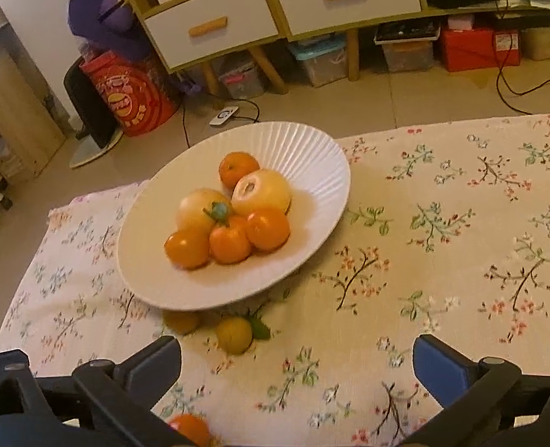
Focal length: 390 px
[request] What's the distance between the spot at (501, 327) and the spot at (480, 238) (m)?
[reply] 0.072
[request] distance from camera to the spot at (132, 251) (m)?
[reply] 0.330
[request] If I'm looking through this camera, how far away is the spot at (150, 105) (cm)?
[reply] 131.2
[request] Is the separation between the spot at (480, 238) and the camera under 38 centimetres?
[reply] yes
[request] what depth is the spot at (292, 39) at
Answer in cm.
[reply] 101.5
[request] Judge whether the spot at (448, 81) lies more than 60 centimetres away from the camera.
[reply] yes
